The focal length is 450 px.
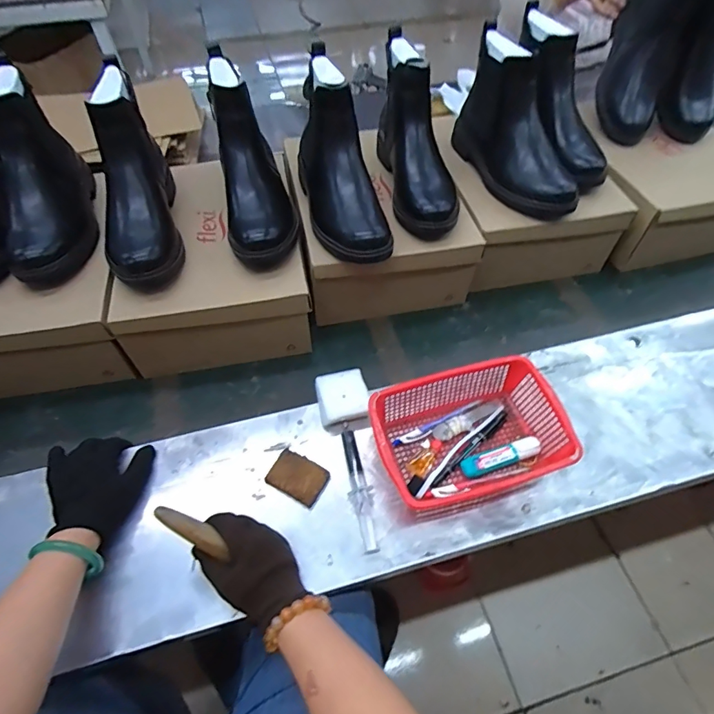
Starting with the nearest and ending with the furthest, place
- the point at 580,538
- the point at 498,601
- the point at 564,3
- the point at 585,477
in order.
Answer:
the point at 585,477 → the point at 564,3 → the point at 498,601 → the point at 580,538

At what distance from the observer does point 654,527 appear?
1.305 metres

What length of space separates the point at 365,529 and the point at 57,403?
47.7cm

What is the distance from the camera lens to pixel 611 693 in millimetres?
1062

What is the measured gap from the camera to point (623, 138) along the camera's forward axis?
81.9 cm

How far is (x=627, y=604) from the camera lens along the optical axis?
3.827ft

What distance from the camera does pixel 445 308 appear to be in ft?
2.485

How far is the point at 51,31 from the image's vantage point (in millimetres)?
1955

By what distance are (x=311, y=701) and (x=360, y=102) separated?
4.620 ft

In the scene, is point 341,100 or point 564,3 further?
point 564,3

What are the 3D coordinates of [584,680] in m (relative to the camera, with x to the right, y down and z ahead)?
(0.540, 0.766, 1.078)

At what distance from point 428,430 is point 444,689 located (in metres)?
0.837

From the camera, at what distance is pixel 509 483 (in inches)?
20.49

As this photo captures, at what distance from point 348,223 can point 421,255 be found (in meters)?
0.114

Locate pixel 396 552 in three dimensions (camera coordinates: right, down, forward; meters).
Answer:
(0.045, 0.223, 0.518)

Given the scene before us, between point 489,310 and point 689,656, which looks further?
point 689,656

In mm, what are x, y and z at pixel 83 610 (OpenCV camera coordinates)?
(-289, 268, 481)

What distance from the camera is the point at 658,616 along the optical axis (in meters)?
1.149

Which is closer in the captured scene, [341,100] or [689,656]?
[341,100]

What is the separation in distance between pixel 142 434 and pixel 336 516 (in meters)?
0.292

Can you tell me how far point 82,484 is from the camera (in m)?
0.521

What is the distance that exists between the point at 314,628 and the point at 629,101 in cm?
94.7

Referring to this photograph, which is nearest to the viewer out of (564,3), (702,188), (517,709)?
(702,188)
